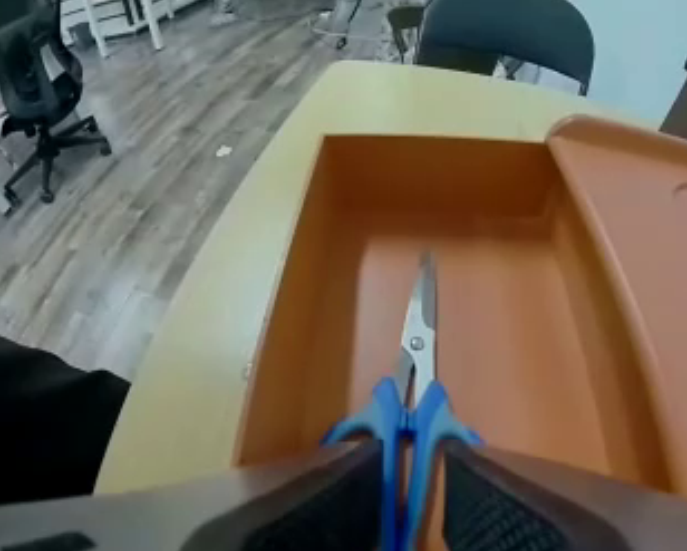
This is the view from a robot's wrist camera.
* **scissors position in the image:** 418,346
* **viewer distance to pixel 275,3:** 131.9 inches
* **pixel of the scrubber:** no scrubber visible
